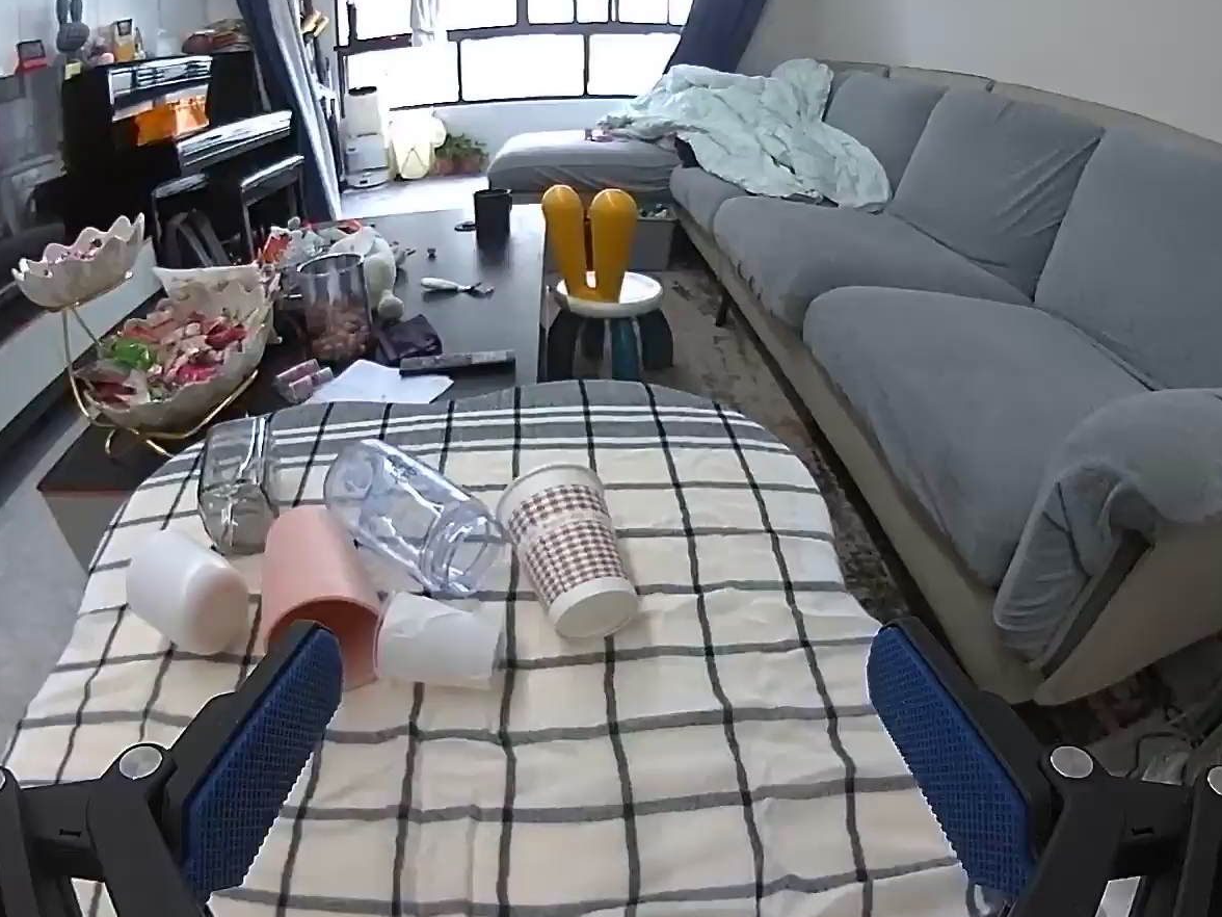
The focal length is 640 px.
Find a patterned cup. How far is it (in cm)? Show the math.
Pixel: (557, 518)
Edges: (539, 469), (595, 636)
Span in the image = √((595 − 539)² + (636 − 469)²) = 176 px
Real span ≈ 10.8 cm
Depth = focal length × real span ÷ span in the image = 640 × 10.8 ÷ 176 = 39.3 cm
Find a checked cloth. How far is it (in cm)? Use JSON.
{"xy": [667, 852], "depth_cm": 26.1}
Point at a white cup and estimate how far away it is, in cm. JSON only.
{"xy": [188, 593], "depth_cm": 31.8}
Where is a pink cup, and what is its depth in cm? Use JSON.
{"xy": [315, 579], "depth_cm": 31.7}
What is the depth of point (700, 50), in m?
2.87
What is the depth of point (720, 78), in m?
2.47
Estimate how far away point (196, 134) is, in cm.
192.3
